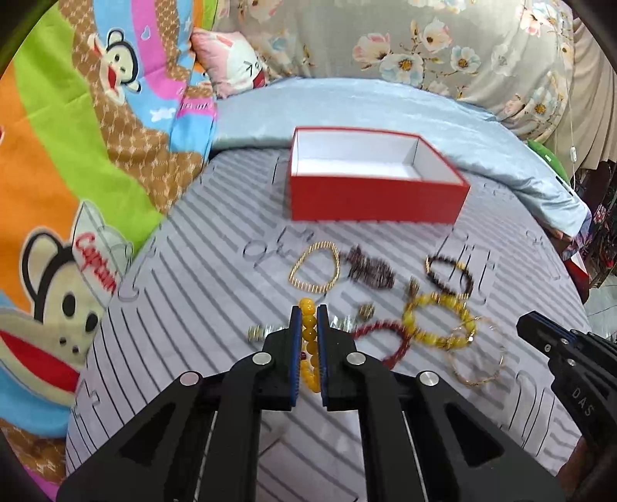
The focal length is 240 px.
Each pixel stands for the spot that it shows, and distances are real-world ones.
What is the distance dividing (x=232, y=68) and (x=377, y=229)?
2.904 ft

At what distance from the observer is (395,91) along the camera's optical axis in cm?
85.0

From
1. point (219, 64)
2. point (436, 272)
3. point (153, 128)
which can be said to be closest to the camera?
point (436, 272)

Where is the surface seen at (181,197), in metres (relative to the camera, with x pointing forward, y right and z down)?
(0.337, -0.204, -0.086)

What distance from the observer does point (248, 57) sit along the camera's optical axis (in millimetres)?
738

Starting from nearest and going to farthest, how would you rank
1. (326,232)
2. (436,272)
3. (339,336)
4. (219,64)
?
1. (339,336)
2. (436,272)
3. (326,232)
4. (219,64)

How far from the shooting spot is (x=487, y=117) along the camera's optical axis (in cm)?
82.6

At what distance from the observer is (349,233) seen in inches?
10.86

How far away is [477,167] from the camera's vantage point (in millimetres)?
400

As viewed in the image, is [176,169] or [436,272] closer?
[436,272]

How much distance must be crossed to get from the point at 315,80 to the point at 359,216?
0.964 metres

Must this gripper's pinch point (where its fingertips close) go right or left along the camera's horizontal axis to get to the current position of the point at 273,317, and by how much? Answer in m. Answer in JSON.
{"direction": "left", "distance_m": 0.031}

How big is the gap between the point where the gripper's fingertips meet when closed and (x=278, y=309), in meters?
0.085

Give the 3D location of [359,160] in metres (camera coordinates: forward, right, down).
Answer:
(0.409, 0.094, -0.166)

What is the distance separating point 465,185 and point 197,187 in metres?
0.396

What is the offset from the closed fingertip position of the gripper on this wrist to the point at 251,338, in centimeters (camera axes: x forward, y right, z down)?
(5.6, -4.8, 3.9)

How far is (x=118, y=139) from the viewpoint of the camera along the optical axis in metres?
0.266

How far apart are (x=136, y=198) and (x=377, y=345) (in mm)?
372

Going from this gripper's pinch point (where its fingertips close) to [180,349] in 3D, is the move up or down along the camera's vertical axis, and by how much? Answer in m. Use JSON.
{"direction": "down", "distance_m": 0.053}

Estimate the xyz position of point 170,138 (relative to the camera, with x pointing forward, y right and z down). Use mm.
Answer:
(396, -289, -234)

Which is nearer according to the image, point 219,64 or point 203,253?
point 203,253

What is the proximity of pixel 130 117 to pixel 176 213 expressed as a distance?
232mm

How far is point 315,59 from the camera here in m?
0.867

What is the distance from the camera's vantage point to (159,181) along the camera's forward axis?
37.4 cm

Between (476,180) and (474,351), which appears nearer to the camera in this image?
(474,351)

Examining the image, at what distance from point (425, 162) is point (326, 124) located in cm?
22.5

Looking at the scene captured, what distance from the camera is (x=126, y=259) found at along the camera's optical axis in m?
0.238
